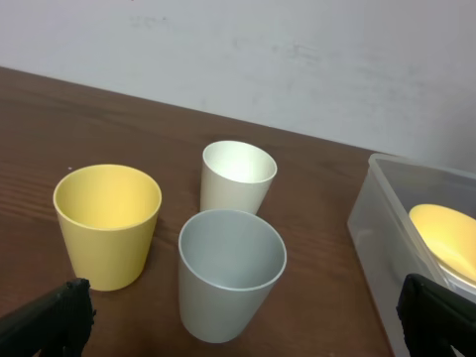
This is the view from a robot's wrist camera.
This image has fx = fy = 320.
Operator: Turning the camera which way, left or right, would fail to move the container seen at (406,183) toward the centre of the frame?
Robot: left
Operator: For someone standing behind the camera and looking the same way, is the container seen at (406,183) to their left or right?
Robot: right
